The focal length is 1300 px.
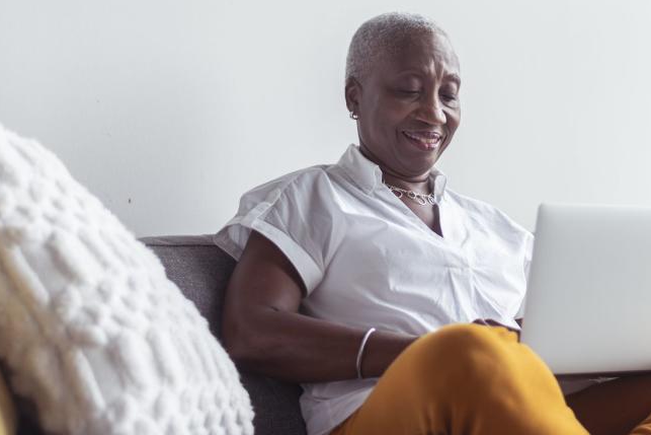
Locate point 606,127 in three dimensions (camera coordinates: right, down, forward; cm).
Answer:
(66, -21, 302)

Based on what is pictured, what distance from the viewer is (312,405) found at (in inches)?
81.9

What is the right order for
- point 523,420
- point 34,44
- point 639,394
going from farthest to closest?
point 34,44, point 639,394, point 523,420

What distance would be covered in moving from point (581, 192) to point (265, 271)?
1.11m

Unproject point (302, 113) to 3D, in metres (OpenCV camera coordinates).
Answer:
(-0.05, -0.21, 2.60)

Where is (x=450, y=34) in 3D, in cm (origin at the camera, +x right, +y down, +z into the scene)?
(27, -39, 280)

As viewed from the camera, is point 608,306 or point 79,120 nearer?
point 608,306

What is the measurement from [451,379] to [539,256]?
0.73 feet

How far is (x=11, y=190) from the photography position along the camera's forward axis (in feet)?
5.34

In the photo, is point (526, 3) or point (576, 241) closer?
point (576, 241)

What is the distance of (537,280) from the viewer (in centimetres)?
173

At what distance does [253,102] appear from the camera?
255cm

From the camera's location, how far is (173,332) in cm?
169

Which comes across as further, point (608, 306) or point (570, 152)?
point (570, 152)

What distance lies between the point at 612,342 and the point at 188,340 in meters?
0.60

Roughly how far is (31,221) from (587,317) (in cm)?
75

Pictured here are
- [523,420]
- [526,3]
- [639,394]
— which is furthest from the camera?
[526,3]

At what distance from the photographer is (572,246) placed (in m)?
1.74

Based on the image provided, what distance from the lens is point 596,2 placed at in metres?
3.01

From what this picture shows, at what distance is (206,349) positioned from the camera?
1.76m

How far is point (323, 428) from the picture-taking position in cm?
200

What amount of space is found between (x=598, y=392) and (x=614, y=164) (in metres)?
1.10

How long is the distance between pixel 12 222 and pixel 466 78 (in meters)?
1.44
